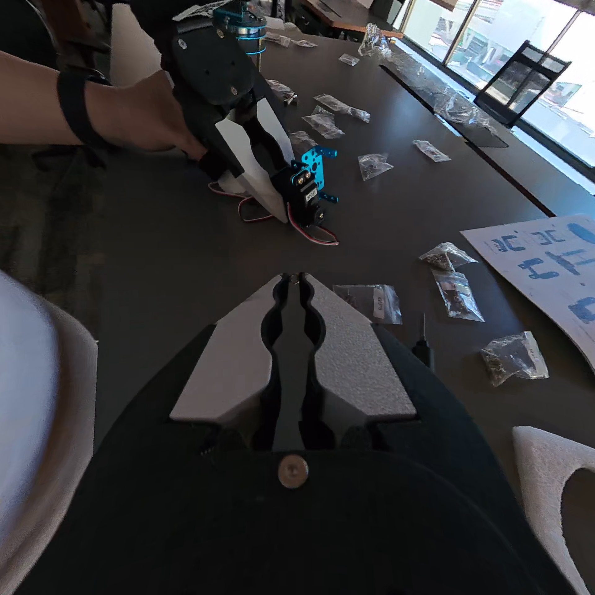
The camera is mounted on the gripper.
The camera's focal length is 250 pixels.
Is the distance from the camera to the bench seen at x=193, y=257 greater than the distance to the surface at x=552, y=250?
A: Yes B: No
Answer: B
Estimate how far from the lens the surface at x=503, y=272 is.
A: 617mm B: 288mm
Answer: B
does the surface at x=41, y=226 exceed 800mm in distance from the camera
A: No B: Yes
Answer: B
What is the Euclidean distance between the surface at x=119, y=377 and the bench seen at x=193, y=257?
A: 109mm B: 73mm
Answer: A
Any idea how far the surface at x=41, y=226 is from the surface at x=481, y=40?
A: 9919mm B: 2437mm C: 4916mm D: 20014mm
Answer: C
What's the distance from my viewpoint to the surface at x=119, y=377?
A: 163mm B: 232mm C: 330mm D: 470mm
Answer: A
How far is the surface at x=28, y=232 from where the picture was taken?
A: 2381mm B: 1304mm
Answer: B
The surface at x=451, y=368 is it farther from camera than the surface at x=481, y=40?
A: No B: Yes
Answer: A
